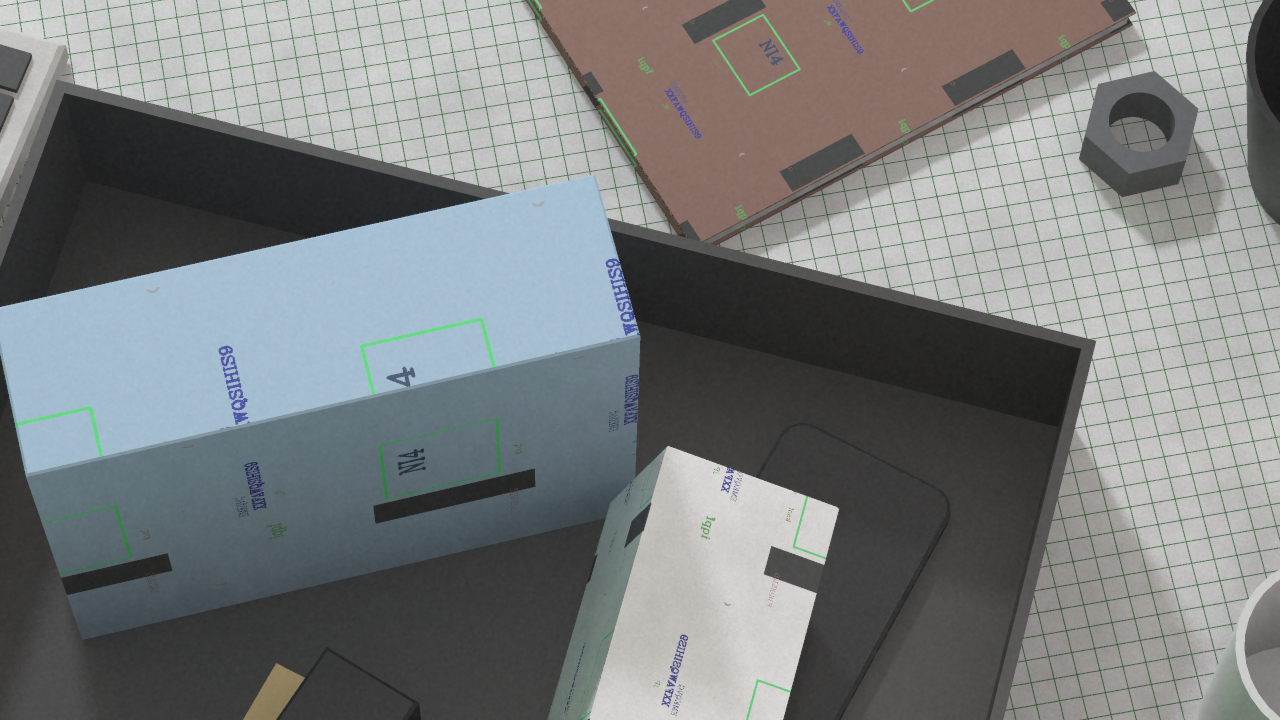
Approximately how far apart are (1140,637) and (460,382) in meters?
0.288

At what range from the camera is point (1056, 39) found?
1.502 m

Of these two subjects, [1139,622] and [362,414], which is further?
[1139,622]

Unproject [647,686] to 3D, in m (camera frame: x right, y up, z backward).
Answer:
(0.002, -0.108, -1.313)

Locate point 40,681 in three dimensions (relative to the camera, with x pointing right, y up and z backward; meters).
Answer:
(-0.212, -0.114, -1.403)

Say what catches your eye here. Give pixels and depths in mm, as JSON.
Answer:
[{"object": "nut", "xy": [1151, 107], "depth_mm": 1491}]

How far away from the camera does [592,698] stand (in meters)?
1.311

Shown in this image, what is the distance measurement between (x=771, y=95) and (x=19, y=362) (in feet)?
1.121

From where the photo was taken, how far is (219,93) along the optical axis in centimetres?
149.9

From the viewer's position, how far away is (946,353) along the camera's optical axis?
141.5 cm

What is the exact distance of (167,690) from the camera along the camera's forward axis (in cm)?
140.3

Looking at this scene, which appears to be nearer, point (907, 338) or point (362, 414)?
point (362, 414)

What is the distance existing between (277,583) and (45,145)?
0.576ft

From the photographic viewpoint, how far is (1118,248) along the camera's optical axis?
1479 mm

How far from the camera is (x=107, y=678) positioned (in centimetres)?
140.4

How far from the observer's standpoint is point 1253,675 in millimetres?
1410

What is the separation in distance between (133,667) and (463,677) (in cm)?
11.7
